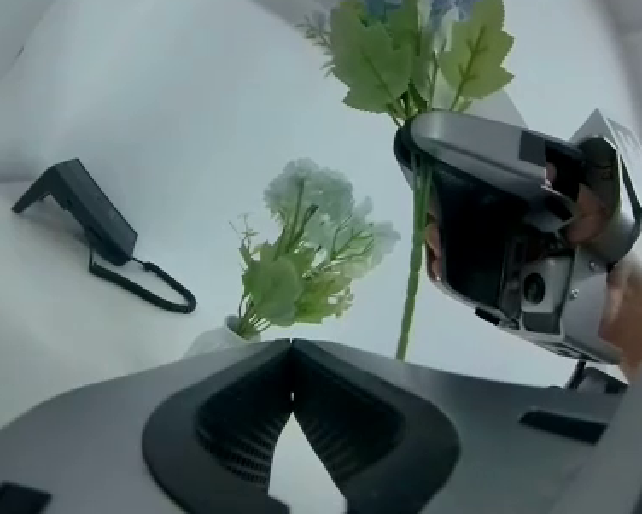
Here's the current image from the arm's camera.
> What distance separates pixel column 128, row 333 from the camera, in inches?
Approximately 10.5 in.
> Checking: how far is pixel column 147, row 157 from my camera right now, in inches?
Approximately 15.8 in.
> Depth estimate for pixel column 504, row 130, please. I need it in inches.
Approximately 4.6 in.
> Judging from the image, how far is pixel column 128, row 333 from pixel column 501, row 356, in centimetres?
Approximately 129.4 cm.
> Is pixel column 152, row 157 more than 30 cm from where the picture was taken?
Yes.
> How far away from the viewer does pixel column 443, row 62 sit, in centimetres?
Approximately 12.8 cm.
